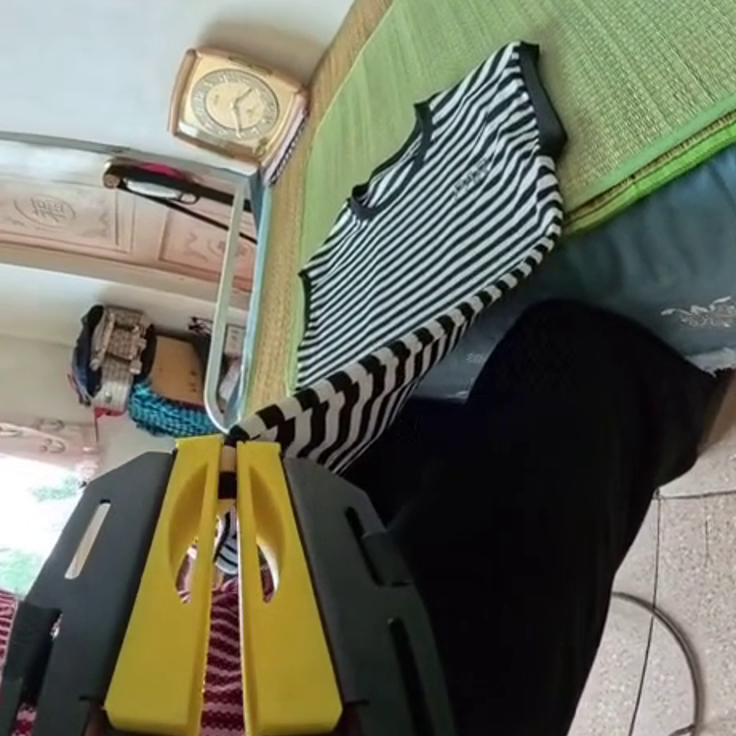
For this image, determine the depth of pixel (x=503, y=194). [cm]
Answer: approximately 47.0 cm
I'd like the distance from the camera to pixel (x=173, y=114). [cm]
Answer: approximately 127.8 cm
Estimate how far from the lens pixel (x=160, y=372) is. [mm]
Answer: approximately 2622 mm
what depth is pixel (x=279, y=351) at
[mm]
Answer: approximately 1043 mm
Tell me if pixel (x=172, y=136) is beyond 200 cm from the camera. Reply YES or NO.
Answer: NO
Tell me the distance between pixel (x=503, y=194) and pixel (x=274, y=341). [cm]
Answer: approximately 74.8 cm
